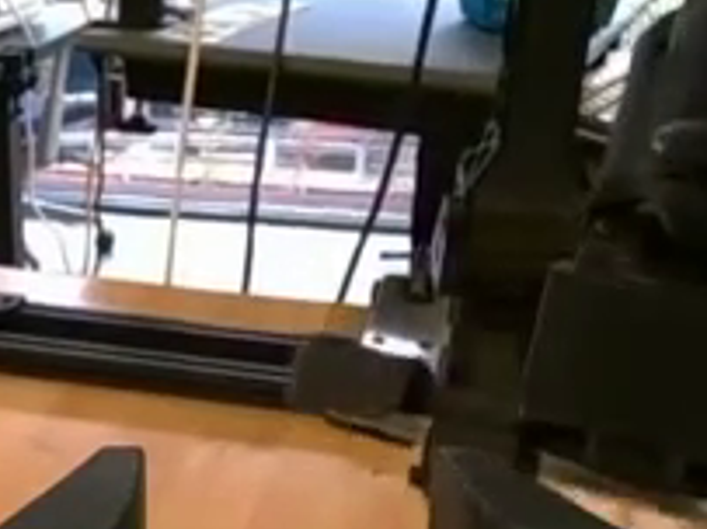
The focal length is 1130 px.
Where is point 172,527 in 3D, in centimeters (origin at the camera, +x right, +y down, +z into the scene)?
(-9.2, 13.3, 56.0)

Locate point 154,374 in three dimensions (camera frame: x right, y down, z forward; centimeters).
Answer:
(-12.5, 6.8, 69.3)

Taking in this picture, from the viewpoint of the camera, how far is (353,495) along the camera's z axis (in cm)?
60.4

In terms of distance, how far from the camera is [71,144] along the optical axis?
285.9 cm

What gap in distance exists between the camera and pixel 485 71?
38.78 inches

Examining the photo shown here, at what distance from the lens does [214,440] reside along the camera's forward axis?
0.645 m

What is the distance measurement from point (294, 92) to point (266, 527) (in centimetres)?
51.7

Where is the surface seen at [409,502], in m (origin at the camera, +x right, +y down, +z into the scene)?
(0.027, 0.126, 0.601)

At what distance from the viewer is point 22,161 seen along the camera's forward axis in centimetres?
235.4

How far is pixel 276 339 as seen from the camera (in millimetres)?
745

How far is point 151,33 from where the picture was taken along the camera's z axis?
3.548 ft

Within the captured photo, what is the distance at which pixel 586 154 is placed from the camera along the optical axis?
2.034 ft

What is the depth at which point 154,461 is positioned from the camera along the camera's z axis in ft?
2.031
